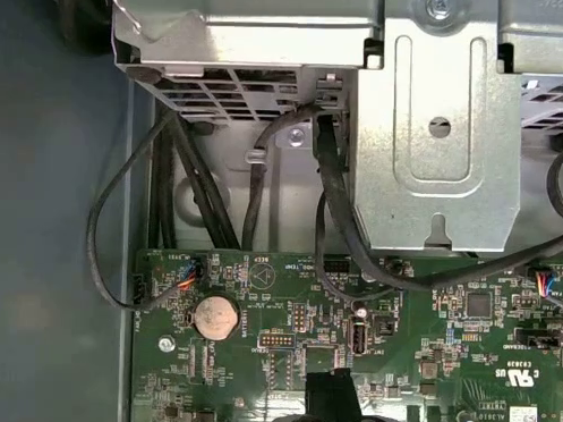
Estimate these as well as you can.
Looking at this photo, what's the depth of the coin battery at [214, 317]?
About 20.8 cm.
Between the point at [36, 314] and the point at [312, 262], which is at greater depth?
The point at [312, 262].
How much more distant from the viewpoint is the point at [182, 347] than the point at [96, 35]?
About 6.0 cm.
Can you tell how far the point at [216, 25] is from the camera?
About 13.3 cm.
